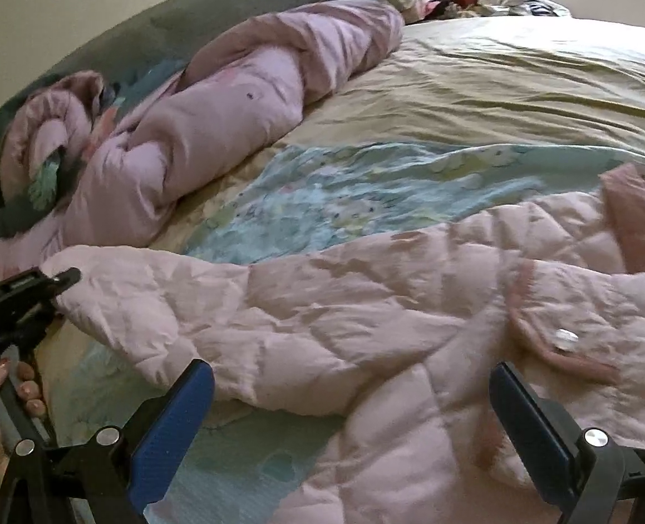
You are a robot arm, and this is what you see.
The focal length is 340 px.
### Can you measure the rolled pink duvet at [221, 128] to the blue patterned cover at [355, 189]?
337 mm

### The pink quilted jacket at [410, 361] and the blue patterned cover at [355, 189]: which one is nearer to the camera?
the pink quilted jacket

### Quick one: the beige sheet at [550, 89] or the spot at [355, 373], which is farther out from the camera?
the beige sheet at [550, 89]

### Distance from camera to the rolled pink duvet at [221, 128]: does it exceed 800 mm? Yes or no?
no

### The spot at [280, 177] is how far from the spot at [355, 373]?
415 mm

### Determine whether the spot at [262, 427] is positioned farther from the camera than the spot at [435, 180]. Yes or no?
no

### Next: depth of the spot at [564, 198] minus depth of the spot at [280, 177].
-313 mm

